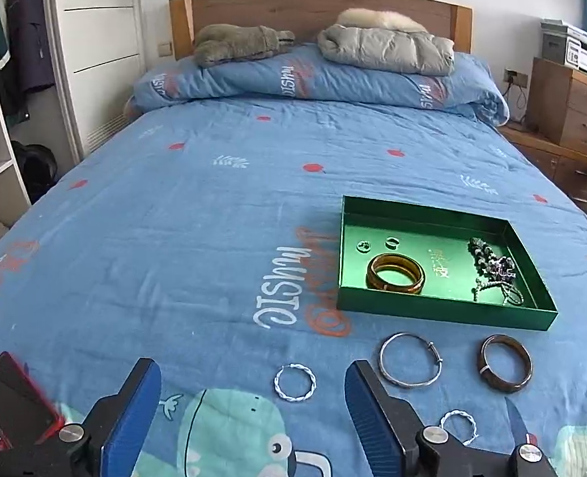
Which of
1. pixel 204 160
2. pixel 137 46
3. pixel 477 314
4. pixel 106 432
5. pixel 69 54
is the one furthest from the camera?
pixel 137 46

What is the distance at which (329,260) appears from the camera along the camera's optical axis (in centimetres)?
46.8

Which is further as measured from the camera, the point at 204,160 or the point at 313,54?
the point at 313,54

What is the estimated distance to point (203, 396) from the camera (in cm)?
30.2

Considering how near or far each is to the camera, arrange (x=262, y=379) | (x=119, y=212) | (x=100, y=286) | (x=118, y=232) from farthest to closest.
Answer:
(x=119, y=212) > (x=118, y=232) > (x=100, y=286) > (x=262, y=379)

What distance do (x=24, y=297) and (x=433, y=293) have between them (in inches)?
22.93

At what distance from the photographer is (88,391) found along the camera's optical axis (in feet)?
0.969

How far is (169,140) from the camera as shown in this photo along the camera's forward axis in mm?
921

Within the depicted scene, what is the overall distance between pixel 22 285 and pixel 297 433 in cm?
47.0

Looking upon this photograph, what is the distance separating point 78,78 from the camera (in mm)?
1176

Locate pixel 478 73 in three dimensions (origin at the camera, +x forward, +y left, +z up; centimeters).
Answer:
(128.4, -84.4, 75.1)

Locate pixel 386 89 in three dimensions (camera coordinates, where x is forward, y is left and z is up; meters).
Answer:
(1.246, -0.371, 0.582)

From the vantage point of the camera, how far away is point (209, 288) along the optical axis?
0.421m

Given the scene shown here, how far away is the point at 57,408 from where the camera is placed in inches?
10.81

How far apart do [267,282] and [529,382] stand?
34.4 centimetres

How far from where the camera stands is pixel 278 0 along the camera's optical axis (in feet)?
4.850

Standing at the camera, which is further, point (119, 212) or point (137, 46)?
point (137, 46)

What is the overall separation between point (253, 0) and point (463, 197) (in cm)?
149.3

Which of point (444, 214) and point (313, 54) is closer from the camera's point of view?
point (444, 214)

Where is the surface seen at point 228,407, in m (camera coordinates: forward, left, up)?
(0.295, 0.058, -0.157)

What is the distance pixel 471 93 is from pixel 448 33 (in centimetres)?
53.0

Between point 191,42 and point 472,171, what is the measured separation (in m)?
1.537

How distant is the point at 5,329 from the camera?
35.3 centimetres
